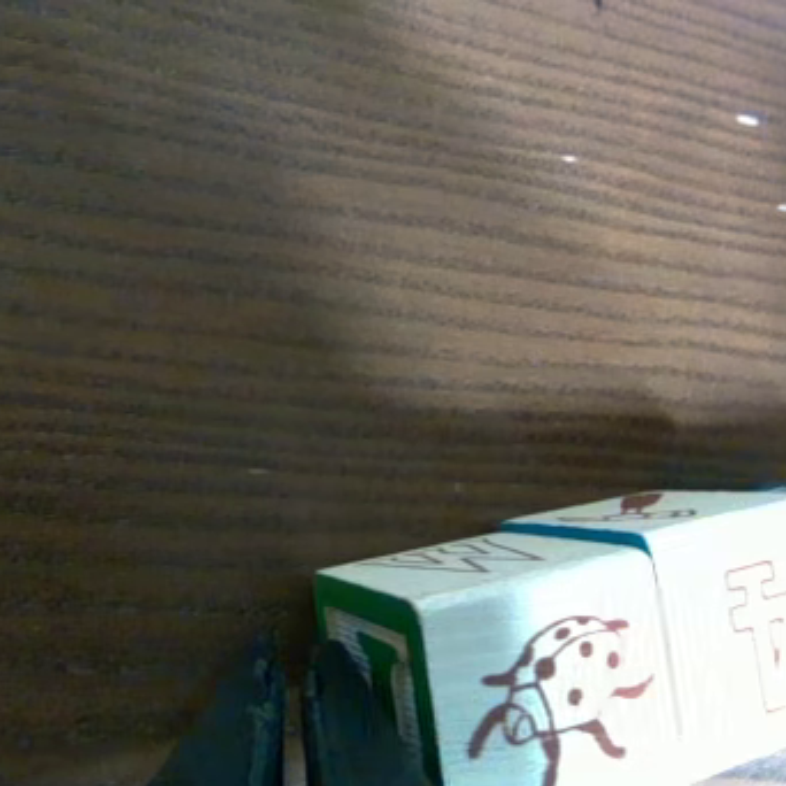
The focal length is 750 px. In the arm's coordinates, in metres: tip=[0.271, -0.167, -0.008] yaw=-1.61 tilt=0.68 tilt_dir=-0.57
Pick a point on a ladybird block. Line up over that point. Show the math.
Ladybird block: pixel (497, 628)
Spot straight below the gripper: (284, 676)
Gap right in the picture: about 0.011 m
Gap up in the picture: about 0.009 m
Picture right, in the arm's axes = (cos(yaw), sin(yaw)) = (cos(-1.61), sin(-1.61)) = (-0.039, -0.999)
Picture up, in the arm's axes = (-sin(yaw), cos(yaw)) = (0.999, -0.039)
Move = gap right * picture right + gap up * picture up = 0.011 * (-0.039, -0.999) + 0.009 * (0.999, -0.039) = (0.009, -0.011) m
Target = tip + move = (0.271, -0.167) + (0.009, -0.011) = (0.280, -0.178) m
Distance to move = sqrt(0.009^2 + (-0.011)^2) = 0.014 m
Lined up before moving (within 0.02 m)? 0.014 < 0.02, so yes
